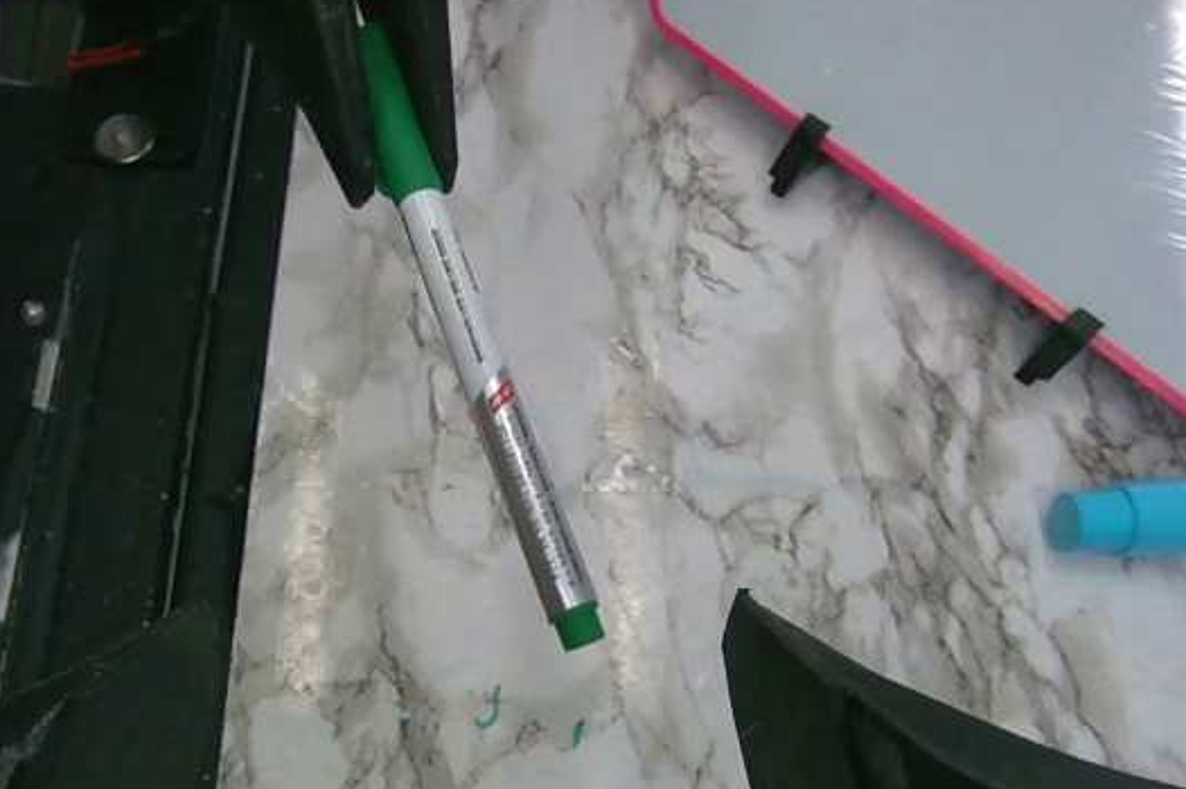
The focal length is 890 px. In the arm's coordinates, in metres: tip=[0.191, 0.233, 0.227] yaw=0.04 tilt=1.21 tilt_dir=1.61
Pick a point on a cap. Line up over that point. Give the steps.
Cap: pixel (1090, 519)
Where the gripper would land: (488, 742)
Gap right in the image ≈ 0.241 m
Gap up in the image ≈ 0.081 m
Image right, in the arm's axes = (cos(yaw), sin(yaw)) = (cos(0.04), sin(0.04)) = (0.999, 0.040)
Image up, in the arm's axes = (-sin(yaw), cos(yaw)) = (-0.040, 0.999)
Move = gap right × image right + gap up × image up = 0.241 × (0.999, 0.040) + 0.081 × (-0.040, 0.999) = (0.238, 0.091) m
New position = tip + move = (0.191, 0.233) + (0.238, 0.091) = (0.429, 0.324) m
Distance to move = √(0.238² + 0.091²) = 0.255 m
Already lined up (within 0.02 m)? 0.255 ≥ 0.02, so no
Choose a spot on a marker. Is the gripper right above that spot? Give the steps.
Marker: pixel (406, 170)
Where the gripper would land: (488, 742)
Gap right in the image ≈ -0.014 m
Gap up in the image ≈ 0.099 m
Image right, in the arm's axes = (cos(yaw), sin(yaw)) = (cos(0.04), sin(0.04)) = (0.999, 0.040)
Image up, in the arm's axes = (-sin(yaw), cos(yaw)) = (-0.040, 0.999)
Move = gap right × image right + gap up × image up = -0.014 × (0.999, 0.040) + 0.099 × (-0.040, 0.999) = (-0.018, 0.098) m
New position = tip + move = (0.191, 0.233) + (-0.018, 0.098) = (0.173, 0.331) m
Distance to move = √((-0.018)² + 0.098²) = 0.100 m
Lined up (within 0.02 m)? 0.100 ≥ 0.02, so no
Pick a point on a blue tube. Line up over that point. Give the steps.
Blue tube: pixel (1169, 515)
Where the gripper would land: (488, 742)
Gap right in the image ≈ 0.271 m
Gap up in the image ≈ 0.082 m
Image right, in the arm's axes = (cos(yaw), sin(yaw)) = (cos(0.04), sin(0.04)) = (0.999, 0.040)
Image up, in the arm's axes = (-sin(yaw), cos(yaw)) = (-0.040, 0.999)
Move = gap right × image right + gap up × image up = 0.271 × (0.999, 0.040) + 0.082 × (-0.040, 0.999) = (0.267, 0.093) m
New position = tip + move = (0.191, 0.233) + (0.267, 0.093) = (0.458, 0.326) m
Distance to move = √(0.267² + 0.093²) = 0.283 m
Already lined up (within 0.02 m)? 0.283 ≥ 0.02, so no
